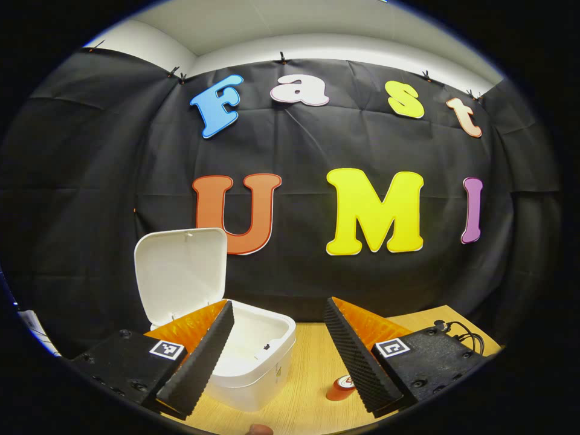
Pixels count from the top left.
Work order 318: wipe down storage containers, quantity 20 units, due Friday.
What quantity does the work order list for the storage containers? 20 units
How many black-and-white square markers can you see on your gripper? There are two square markers on my gripper.
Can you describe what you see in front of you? I see a wooden table with an open white container on it and a small red-orange object nearby. Behind it hangs a black cloth decorated with big colourful letters. My two gripper fingers reach in from the lower part of the view.
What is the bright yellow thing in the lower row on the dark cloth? It is a large letter M.
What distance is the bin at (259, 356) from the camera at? 20 centimetres
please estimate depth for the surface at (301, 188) 58 centimetres
